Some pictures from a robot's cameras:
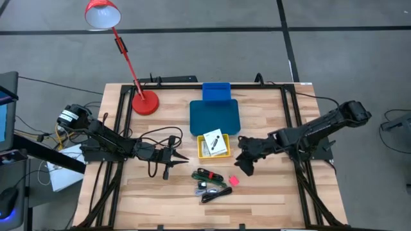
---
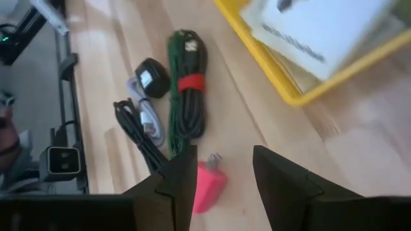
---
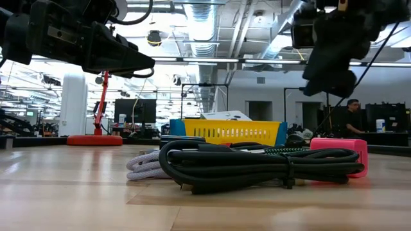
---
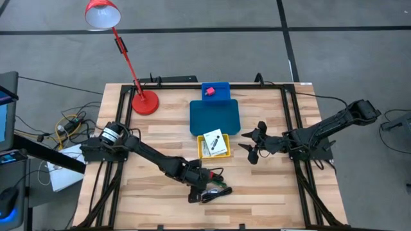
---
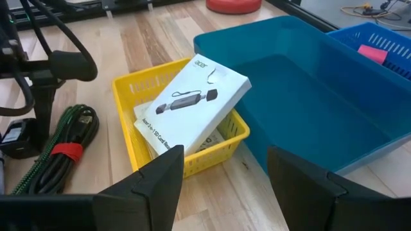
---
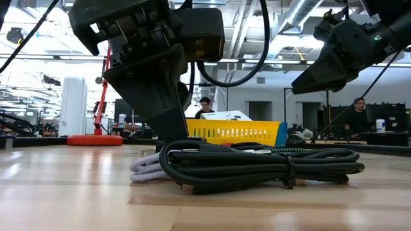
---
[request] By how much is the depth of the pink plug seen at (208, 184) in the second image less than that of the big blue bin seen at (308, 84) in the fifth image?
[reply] 5.7 inches.
